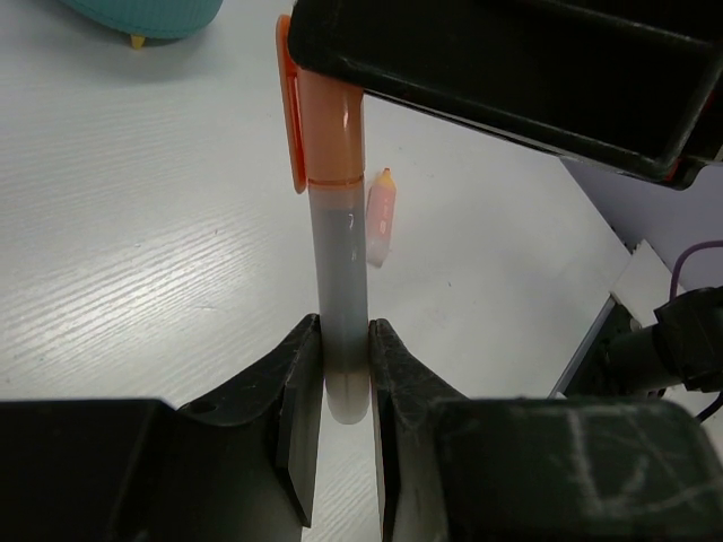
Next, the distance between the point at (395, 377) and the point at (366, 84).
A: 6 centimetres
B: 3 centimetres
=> A
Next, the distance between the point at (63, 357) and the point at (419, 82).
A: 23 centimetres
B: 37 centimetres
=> A
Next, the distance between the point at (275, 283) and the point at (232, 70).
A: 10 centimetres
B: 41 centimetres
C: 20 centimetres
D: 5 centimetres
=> C
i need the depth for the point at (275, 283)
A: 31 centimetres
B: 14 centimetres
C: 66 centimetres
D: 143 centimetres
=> A
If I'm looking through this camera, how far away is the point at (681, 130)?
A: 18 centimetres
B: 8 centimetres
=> B
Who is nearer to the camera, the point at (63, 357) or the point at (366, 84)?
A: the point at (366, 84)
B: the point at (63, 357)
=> A
